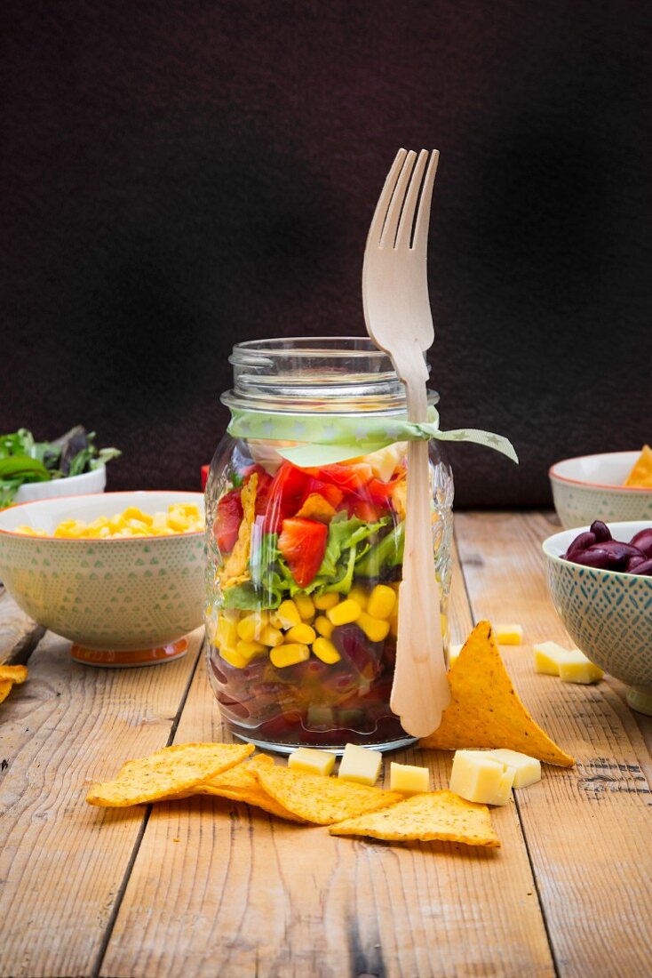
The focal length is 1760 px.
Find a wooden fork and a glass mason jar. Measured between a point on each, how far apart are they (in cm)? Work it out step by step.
Wooden fork: at (407, 355), depth ≈ 50.8 cm
Glass mason jar: at (311, 551), depth ≈ 50.0 cm
Difference across the image ≈ 6.3 cm
Depth difference = 50.8 − 50.0 = 0.8 cm
Distance = √(difference across the image² + depth difference²) = √(6.3² + 0.8²) = 6.4 cm
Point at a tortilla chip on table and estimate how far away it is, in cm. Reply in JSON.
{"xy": [489, 707], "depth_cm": 50.6}
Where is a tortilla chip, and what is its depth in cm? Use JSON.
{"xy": [426, 821], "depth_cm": 46.5}
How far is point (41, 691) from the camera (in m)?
0.585
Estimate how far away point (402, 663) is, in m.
0.501
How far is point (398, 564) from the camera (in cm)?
51.1
